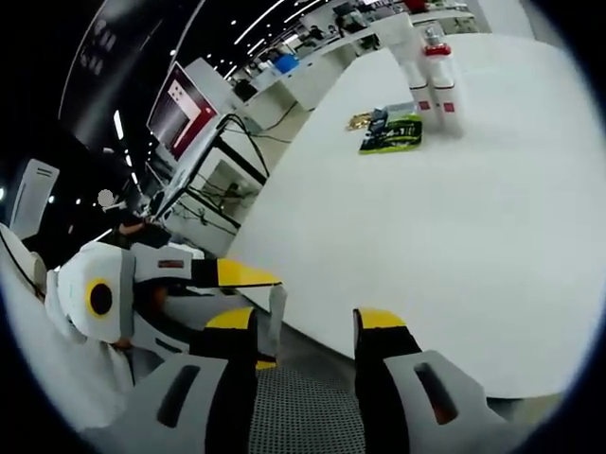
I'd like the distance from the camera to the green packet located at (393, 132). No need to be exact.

roughly 30 cm

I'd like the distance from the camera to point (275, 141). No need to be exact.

roughly 295 cm

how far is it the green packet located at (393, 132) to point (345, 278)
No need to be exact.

roughly 26 cm

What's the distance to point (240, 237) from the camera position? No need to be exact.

roughly 42 cm

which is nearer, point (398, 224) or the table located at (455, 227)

the table located at (455, 227)

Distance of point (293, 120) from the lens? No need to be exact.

roughly 307 cm

